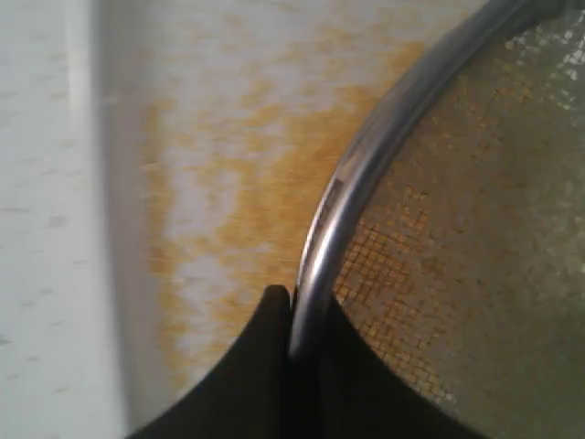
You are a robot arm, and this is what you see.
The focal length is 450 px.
farthest of the spot at 283,61 and the spot at 172,411 = the spot at 283,61
the spot at 207,384 depth (from camera) = 0.074 metres
nearest to cam (the spot at 330,265|the spot at 364,58) = the spot at 330,265
distance camera to the spot at 26,108 = 0.154 metres
depth reading for the spot at 208,304 = 0.172 metres
range the spot at 283,61 to the spot at 26,108 = 0.090 metres
